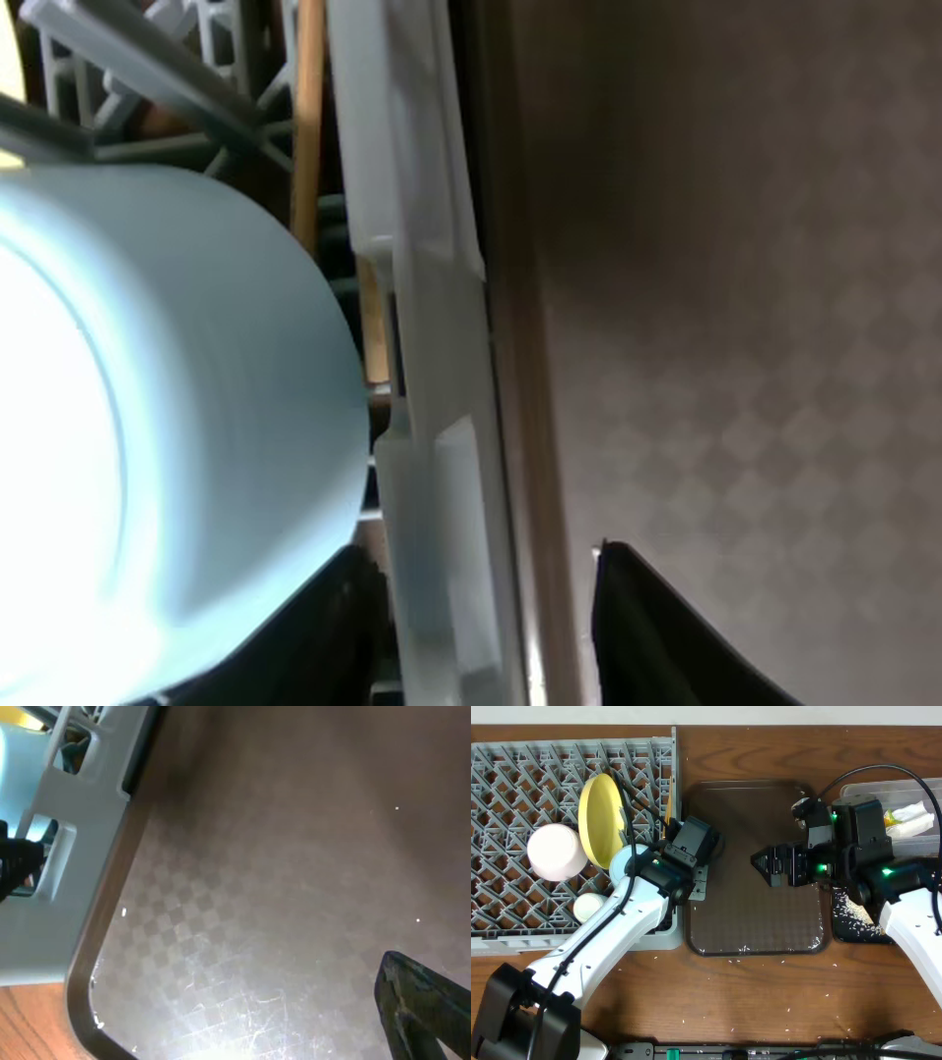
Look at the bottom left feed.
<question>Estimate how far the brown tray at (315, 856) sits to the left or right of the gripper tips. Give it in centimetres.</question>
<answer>8.9 centimetres right.</answer>
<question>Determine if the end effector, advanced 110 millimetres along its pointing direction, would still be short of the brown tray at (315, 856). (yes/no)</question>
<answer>Yes.</answer>
